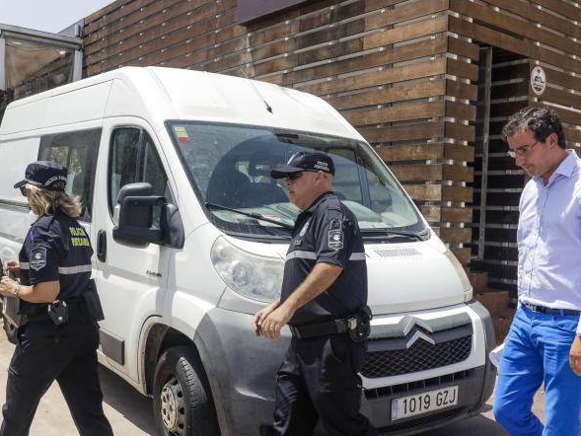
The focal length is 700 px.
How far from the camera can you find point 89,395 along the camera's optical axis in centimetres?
336

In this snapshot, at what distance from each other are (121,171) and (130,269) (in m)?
0.72

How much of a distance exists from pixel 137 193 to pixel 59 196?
657 millimetres

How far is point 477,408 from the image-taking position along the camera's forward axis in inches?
163

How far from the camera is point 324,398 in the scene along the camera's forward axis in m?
3.10

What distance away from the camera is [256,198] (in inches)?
167

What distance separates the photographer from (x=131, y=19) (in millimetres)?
12919

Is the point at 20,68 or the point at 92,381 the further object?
the point at 20,68

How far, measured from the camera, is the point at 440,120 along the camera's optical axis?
23.5ft

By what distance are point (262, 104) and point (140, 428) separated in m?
2.40

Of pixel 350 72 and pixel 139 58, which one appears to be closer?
pixel 350 72

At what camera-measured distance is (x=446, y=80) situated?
281 inches

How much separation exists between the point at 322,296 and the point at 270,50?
691cm

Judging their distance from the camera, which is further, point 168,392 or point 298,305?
point 168,392

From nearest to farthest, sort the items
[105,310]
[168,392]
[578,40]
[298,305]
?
[298,305] < [168,392] < [105,310] < [578,40]

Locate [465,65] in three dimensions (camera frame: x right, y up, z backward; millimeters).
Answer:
(1829, 1595, -7339)

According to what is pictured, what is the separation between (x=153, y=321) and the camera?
13.6ft

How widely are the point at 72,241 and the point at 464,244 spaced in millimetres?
4989

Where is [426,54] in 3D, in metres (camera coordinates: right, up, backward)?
(1.42, 1.70, -7.32)

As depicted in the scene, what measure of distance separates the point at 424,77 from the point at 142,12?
6956 millimetres

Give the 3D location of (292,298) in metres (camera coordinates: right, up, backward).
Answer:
(0.01, -0.35, -3.04)

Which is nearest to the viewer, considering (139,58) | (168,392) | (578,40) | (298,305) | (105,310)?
(298,305)

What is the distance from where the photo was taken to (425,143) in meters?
7.31
